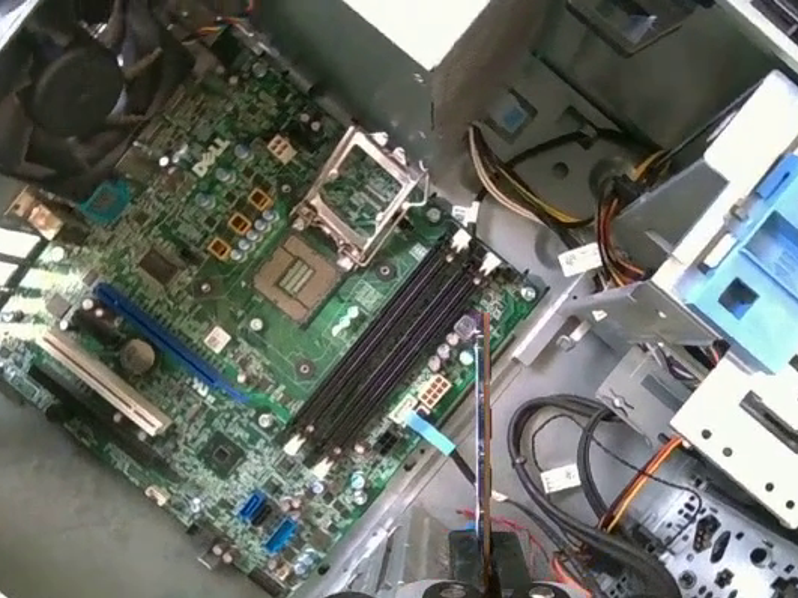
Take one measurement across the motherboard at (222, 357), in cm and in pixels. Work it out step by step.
Real size ≈ 24.8 cm
Edges: (126, 478), (389, 149)
Size in pixels = √((389 - 126)² + (478 - 149)²) = 421 px
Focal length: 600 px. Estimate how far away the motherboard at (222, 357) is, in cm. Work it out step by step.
Depth = focal length × real size / size in pixels = 600 × 24.8 / 421 = 35.3 cm
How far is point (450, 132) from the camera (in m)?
0.30
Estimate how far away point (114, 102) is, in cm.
27.0
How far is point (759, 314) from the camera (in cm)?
20.0
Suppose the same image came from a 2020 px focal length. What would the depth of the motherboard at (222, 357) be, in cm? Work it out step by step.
Depth = focal length × real size / size in pixels = 2020 × 24.8 / 421 = 119.0 cm
